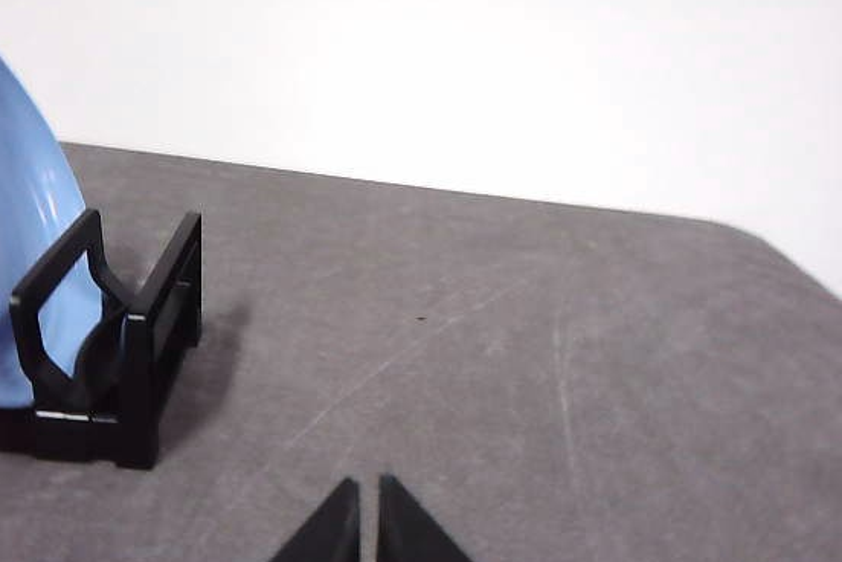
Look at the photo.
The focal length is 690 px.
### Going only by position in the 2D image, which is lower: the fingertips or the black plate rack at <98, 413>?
the fingertips

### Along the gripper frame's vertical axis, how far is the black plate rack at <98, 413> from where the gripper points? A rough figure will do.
0.07 m down

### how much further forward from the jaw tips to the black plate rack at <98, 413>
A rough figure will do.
~0.17 m

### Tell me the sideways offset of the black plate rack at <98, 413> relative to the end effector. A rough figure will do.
0.12 m to the left

